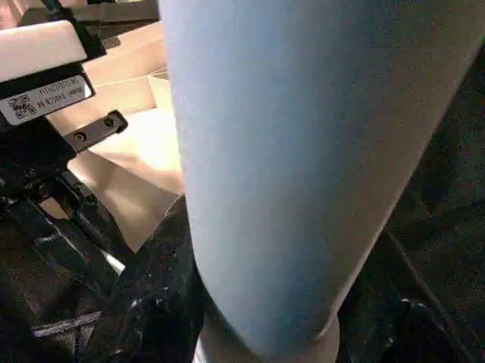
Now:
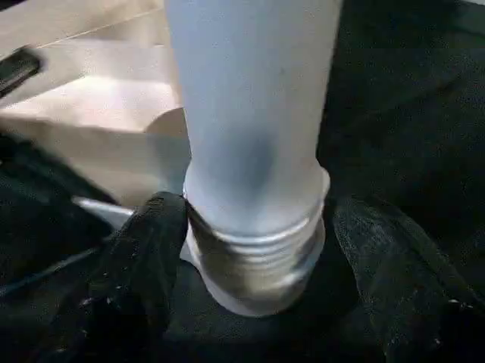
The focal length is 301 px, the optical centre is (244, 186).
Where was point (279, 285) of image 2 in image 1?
out of view
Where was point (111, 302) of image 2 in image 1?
on the gripper
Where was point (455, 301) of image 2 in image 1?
on the gripper
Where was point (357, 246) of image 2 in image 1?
on the gripper
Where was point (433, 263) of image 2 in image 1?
on the gripper
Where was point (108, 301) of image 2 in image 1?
on the gripper
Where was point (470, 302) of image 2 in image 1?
on the gripper
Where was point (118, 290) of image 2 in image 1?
on the gripper
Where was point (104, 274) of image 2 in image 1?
on the gripper
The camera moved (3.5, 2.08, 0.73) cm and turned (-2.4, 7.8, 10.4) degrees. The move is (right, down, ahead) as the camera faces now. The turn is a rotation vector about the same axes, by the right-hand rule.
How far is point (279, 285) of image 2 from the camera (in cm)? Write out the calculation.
Same point in image 1: out of view, so can't triangulate
Estimated depth ≈ 10.7 cm
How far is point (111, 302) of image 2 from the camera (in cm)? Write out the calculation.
Same point in image 1: it moves with the camera, so can't triangulate
Estimated depth ≈ 5.5 cm
